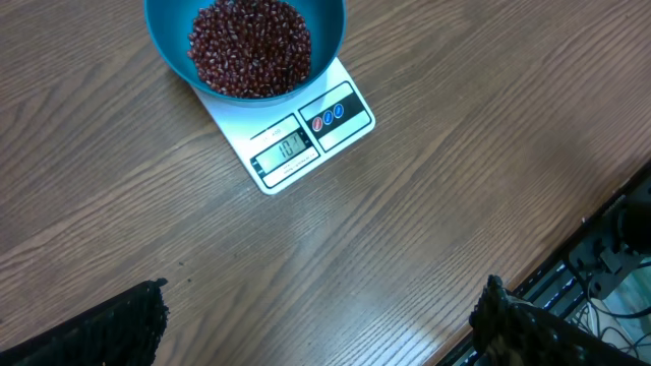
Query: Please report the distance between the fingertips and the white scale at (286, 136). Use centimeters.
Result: about 27.7 cm
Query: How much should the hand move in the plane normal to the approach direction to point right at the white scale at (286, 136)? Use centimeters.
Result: 4.3 cm to the left, then 3.9 cm down
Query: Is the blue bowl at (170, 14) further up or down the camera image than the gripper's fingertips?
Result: up
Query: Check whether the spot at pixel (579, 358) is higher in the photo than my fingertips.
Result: no
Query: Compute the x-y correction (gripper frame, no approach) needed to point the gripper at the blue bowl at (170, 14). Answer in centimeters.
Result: 14.1 cm to the left, then 7.9 cm up
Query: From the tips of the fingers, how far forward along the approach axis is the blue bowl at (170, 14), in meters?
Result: about 0.261 m
